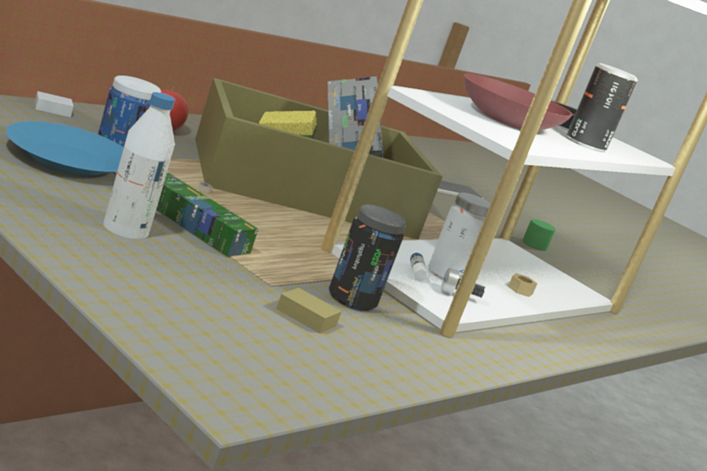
(1) Tell me the distance between the can at 601,107 and the point at 597,38.
Solution: Just about 2.51 m.
(2) Estimate how far from the lens the jar at 367,257 is.
Solution: Roughly 1.31 m.
(3) Which is farther away in this picture, the plate at 66,147 or the bottle at 142,171?
Solution: The plate is further.
(4) Depth ordering question: the can at 601,107 in front of the point at 597,38 relative to the camera? Return a boolean.
Solution: True
(5) What distance is the point at 454,417 from the camera at?
Solution: Roughly 2.90 m.
